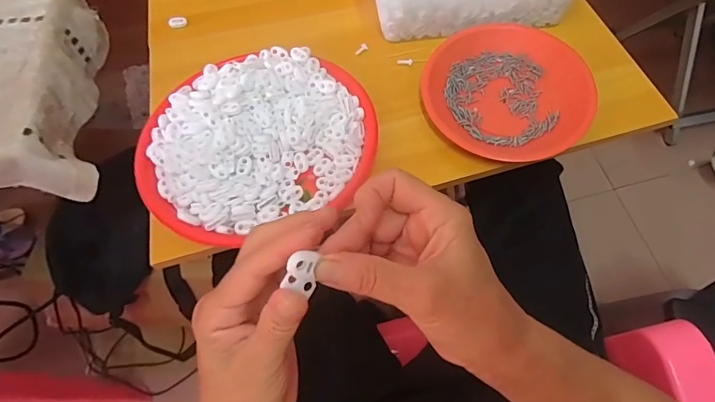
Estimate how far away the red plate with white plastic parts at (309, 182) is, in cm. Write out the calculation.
Edge pixels: (135, 152), (377, 150)
Real size ≈ 26.4 cm
Size in the image = √((377 - 135)² + (152 - 150)²) = 242 px
Focal length ≈ 440 px
Distance from the camera = focal length · real size / size in the image = 440 · 26.4 / 242 = 48.0 cm
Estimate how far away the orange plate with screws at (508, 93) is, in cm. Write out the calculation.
Edge pixels: (420, 93), (598, 93)
Real size ≈ 21.5 cm
Size in the image = 598 - 420 = 178 px
Distance from the camera = focal length · real size / size in the image = 440 · 21.5 / 178 = 53.1 cm
